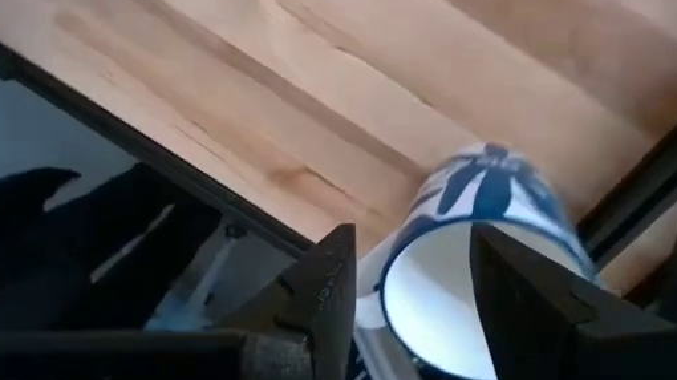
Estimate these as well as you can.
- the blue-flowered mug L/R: right
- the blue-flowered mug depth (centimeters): 17.4
